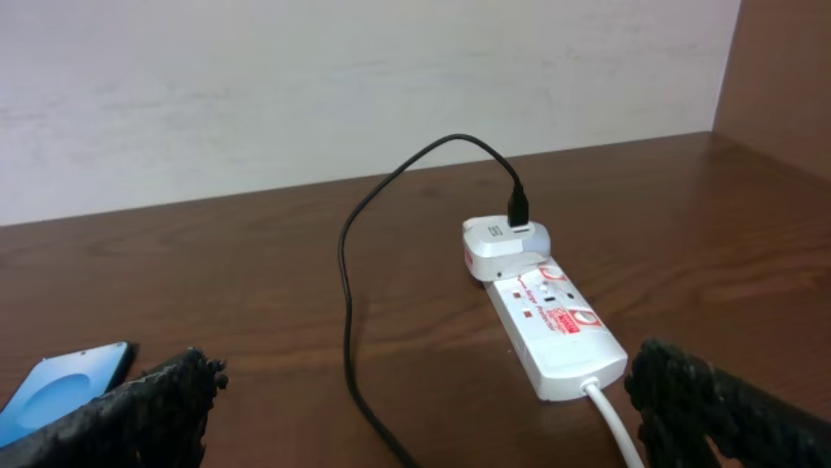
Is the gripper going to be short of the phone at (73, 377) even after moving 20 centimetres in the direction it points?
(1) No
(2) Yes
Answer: (1)
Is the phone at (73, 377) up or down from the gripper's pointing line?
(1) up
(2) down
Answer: (2)
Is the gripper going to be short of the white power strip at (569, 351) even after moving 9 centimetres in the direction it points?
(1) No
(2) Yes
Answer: (2)
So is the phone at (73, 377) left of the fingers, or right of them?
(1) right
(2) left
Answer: (2)
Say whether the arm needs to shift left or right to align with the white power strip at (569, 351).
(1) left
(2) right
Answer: (2)
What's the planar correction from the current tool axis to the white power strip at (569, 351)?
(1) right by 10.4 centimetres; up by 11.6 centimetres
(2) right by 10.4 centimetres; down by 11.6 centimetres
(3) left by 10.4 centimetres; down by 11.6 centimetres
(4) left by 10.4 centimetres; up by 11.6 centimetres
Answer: (2)
